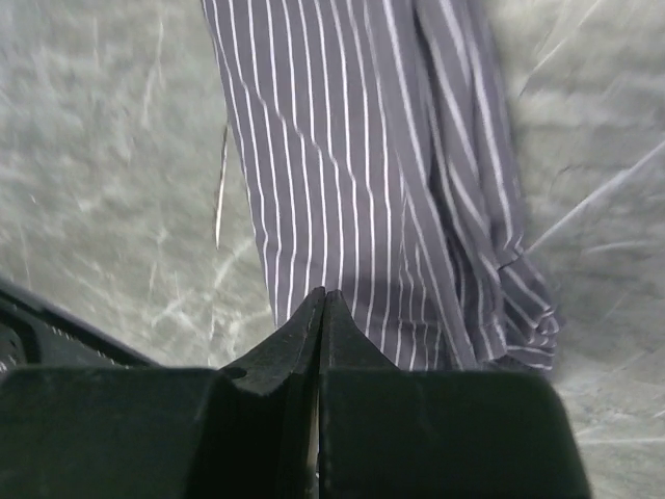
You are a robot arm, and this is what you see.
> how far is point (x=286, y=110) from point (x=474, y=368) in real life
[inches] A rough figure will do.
4 inches
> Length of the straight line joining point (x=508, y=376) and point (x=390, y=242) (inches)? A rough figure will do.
5 inches
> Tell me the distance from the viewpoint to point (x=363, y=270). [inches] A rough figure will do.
6 inches
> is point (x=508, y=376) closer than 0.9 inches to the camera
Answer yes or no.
No
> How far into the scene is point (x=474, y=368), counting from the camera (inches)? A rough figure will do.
6 inches
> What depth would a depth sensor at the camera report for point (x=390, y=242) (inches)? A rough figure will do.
6 inches
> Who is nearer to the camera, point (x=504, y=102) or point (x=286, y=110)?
Point (x=504, y=102)
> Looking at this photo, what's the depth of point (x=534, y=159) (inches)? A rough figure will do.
5 inches
